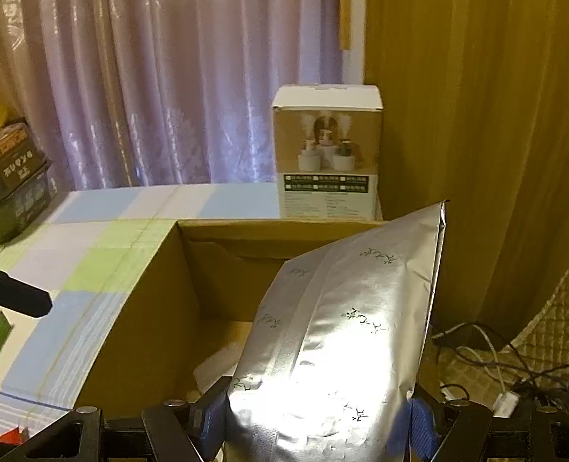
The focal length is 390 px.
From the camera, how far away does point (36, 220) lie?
2.112 feet

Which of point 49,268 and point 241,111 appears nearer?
point 49,268

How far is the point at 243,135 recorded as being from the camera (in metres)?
1.497

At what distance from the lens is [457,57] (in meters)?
0.524

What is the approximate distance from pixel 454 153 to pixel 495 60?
0.173 metres

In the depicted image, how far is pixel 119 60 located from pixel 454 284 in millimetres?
1313

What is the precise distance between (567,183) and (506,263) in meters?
0.208

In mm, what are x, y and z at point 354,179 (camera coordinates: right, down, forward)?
(86, -65, 495)

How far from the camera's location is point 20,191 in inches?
23.09

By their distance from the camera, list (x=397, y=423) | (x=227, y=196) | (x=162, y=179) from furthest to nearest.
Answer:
(x=162, y=179) → (x=227, y=196) → (x=397, y=423)

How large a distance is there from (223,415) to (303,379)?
26 mm

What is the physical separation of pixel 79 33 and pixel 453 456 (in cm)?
159.8

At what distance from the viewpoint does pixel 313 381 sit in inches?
4.26

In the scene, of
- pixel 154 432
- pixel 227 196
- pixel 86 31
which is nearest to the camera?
pixel 154 432

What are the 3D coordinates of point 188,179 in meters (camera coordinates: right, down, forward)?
(-0.386, -0.214, 1.586)

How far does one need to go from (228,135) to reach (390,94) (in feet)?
3.320

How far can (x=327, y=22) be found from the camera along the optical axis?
3.953 ft

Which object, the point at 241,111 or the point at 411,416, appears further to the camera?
the point at 241,111

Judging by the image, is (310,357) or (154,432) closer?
(154,432)

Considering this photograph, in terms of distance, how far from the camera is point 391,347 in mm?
107

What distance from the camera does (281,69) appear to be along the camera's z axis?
1332 millimetres

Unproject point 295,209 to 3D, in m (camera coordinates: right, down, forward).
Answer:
(0.015, -0.029, 0.529)

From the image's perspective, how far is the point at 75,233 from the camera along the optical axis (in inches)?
23.35
